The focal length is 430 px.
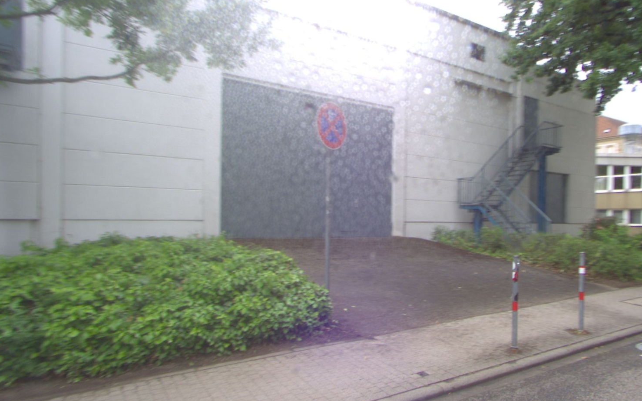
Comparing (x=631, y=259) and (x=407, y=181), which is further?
(x=407, y=181)

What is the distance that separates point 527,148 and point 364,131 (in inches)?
307

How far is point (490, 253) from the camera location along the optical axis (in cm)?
1122

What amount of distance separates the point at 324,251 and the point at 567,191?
14925 mm

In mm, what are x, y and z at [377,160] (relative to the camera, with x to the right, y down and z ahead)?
(1922, -1263, 14157)

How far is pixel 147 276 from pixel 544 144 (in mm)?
18064

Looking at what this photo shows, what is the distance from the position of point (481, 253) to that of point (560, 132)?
432 inches

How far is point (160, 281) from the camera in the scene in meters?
4.98

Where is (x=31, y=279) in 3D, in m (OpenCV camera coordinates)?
(-2.73, 0.73, 4.30)

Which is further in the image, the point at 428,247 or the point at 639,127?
the point at 639,127

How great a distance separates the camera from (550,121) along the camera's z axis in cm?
1854

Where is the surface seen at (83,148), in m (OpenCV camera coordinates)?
(-5.32, -1.12, 10.20)

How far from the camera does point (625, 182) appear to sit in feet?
99.7

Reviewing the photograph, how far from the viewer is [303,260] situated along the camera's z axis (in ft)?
29.5

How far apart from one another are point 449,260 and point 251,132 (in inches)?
247

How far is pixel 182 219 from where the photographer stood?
11.2 meters

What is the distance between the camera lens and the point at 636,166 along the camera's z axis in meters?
29.9

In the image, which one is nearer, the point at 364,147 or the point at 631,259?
the point at 631,259

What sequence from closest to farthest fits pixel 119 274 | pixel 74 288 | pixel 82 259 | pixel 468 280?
pixel 74 288, pixel 119 274, pixel 82 259, pixel 468 280

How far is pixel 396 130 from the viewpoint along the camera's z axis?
14456mm

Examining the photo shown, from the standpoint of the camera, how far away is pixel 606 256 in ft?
30.0

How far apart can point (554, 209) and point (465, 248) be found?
922 cm

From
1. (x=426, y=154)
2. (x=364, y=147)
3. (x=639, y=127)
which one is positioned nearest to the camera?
(x=364, y=147)
